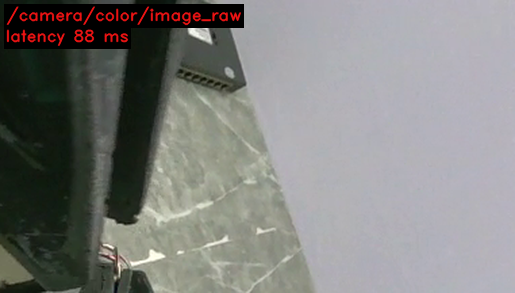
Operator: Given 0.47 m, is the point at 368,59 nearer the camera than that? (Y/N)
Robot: N
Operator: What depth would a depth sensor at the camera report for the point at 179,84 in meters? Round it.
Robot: 0.63 m
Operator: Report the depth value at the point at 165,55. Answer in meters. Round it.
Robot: 0.11 m
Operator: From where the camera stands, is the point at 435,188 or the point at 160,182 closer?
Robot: the point at 160,182
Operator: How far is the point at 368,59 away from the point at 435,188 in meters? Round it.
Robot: 0.16 m
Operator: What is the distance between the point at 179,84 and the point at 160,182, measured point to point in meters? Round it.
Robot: 0.14 m
